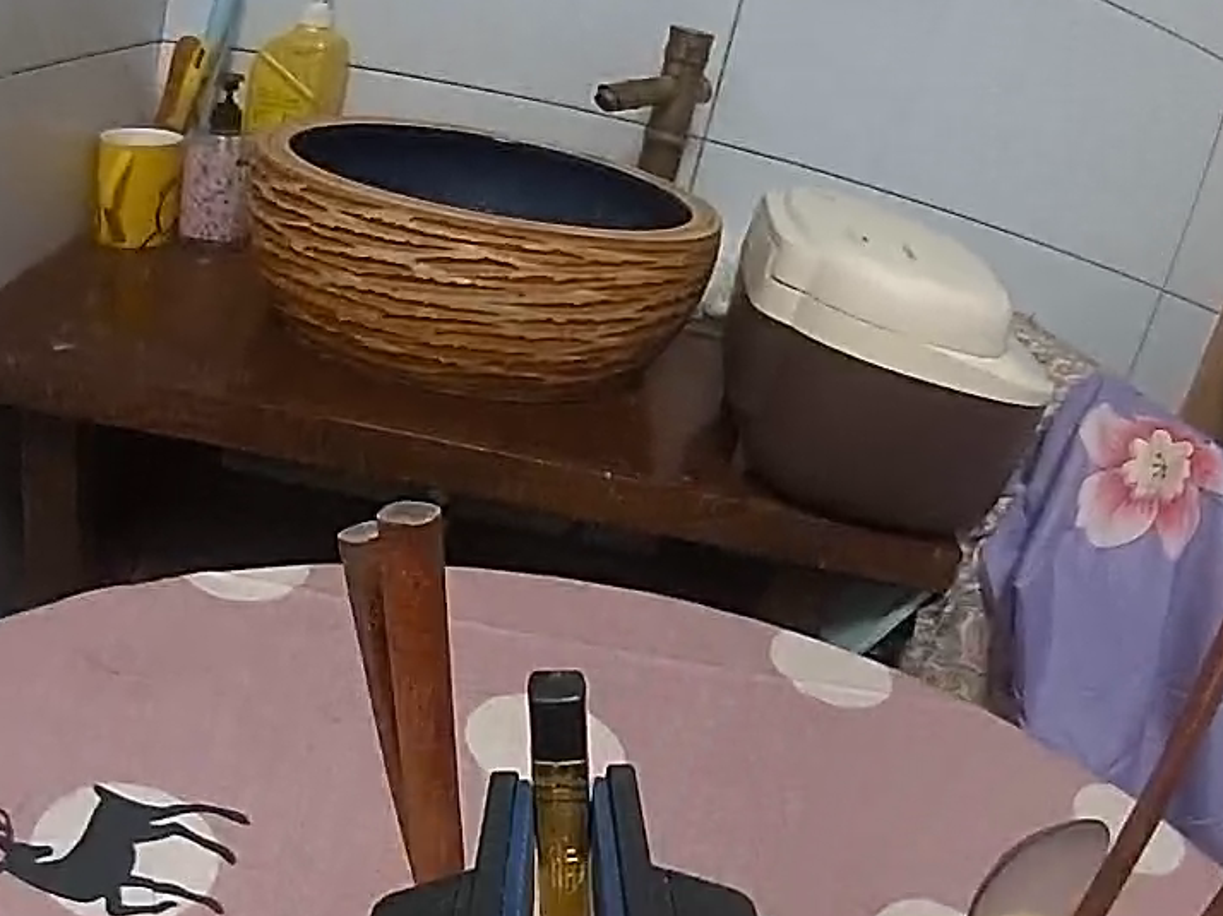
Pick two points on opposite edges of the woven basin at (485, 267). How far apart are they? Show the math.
Physical size ≈ 34.3 cm
Edges: (247, 230), (702, 295)
Size in the image = sqrt((702 - 247)^2 + (295 - 230)^2) = 460 px
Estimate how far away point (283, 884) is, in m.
0.357
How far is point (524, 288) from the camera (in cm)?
68.4
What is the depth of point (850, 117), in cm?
102.1
